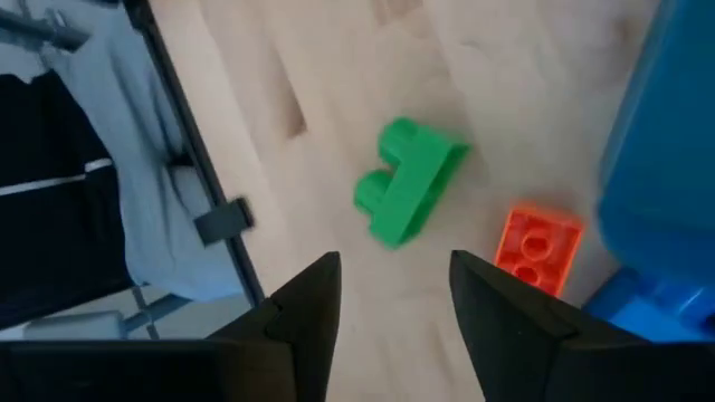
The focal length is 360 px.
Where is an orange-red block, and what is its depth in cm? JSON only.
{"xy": [540, 249], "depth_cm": 16.7}
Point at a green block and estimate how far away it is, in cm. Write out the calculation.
Pixel: (408, 190)
Endpoints: (369, 232), (434, 127)
Apparent size = √((434 - 369)² + (232 - 127)²) = 123 px
True size ≈ 6.3 cm
Depth = focal length × true size / apparent size = 360 × 6.3 / 123 = 18.4 cm
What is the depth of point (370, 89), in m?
0.208
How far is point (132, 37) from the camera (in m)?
0.304
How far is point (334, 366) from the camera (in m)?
0.266
